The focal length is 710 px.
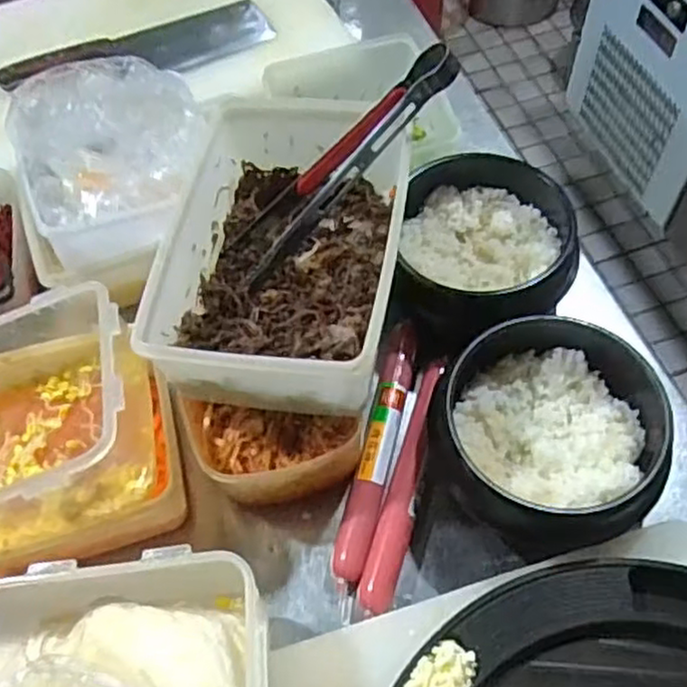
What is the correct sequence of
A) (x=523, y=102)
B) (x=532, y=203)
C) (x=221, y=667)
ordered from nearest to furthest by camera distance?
(x=221, y=667) < (x=532, y=203) < (x=523, y=102)

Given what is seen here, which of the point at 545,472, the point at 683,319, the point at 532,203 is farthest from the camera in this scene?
the point at 683,319

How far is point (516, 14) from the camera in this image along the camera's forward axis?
191.6cm

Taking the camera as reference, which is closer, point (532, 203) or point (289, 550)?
point (289, 550)

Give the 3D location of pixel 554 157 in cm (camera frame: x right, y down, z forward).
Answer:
(50.0, -44.0, 168.6)

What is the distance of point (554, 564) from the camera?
45.8 centimetres

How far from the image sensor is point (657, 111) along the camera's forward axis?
1.288 metres

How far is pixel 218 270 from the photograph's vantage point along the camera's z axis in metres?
0.522

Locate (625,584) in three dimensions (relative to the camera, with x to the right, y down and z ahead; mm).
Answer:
(177, 151, 445)

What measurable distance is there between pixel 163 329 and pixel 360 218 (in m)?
0.181

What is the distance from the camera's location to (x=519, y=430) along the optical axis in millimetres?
510

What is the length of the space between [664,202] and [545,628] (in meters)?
1.137

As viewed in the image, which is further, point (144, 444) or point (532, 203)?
point (532, 203)

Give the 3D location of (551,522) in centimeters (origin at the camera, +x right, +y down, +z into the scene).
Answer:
(13.4, 11.6, 45.9)

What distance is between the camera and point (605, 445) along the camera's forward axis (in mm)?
495

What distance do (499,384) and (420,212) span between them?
171 millimetres

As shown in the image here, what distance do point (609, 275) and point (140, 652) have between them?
136.7 cm

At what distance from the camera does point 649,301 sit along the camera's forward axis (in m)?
1.472

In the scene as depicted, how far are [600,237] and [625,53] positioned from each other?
0.390 m

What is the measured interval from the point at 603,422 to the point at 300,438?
215 mm

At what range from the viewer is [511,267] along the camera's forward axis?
0.577 m

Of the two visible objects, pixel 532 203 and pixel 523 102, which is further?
pixel 523 102

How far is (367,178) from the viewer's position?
554 mm
